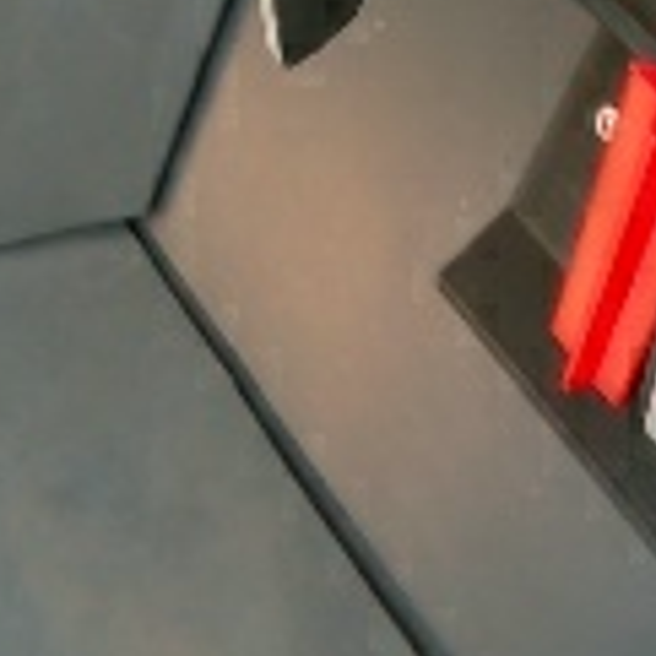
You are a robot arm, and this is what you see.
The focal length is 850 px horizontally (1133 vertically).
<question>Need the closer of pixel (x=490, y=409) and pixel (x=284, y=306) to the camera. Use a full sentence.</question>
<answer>Measured from the camera, the closer of pixel (x=490, y=409) and pixel (x=284, y=306) is pixel (x=490, y=409).</answer>
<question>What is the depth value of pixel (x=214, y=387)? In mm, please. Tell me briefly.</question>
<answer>The scene depth at pixel (x=214, y=387) is 446 mm.</answer>
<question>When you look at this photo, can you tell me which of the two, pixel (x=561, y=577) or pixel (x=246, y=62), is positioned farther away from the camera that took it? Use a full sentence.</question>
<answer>In terms of distance to the camera, between pixel (x=561, y=577) and pixel (x=246, y=62) the larger belongs to pixel (x=246, y=62).</answer>
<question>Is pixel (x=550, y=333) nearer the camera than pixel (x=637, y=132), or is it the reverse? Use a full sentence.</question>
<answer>Of the two, pixel (x=550, y=333) and pixel (x=637, y=132), the one nearest the camera is pixel (x=637, y=132).</answer>
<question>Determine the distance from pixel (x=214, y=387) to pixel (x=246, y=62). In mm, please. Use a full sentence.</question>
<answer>A straight line from pixel (x=214, y=387) to pixel (x=246, y=62) would be 125 mm long.</answer>
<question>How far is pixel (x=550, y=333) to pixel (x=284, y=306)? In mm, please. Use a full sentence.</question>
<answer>Measured in 3D, the distance from pixel (x=550, y=333) to pixel (x=284, y=306) is 155 mm.</answer>
